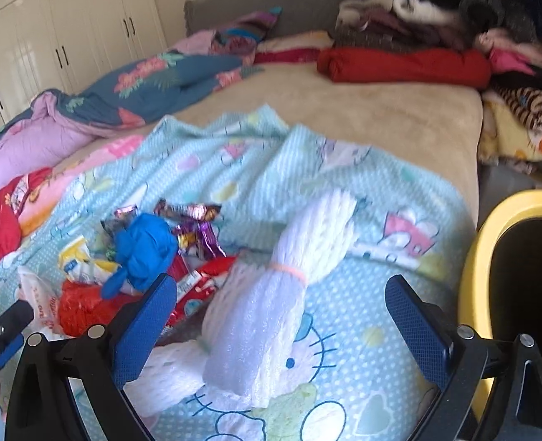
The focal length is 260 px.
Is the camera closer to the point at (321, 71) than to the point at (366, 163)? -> no
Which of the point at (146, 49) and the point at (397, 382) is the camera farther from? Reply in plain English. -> My answer is the point at (146, 49).
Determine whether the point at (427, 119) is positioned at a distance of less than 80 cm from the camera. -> yes
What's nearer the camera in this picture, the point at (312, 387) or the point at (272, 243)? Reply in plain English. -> Pretty sure it's the point at (312, 387).
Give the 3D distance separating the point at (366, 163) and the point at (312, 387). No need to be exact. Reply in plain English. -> About 22 cm, straight-line.
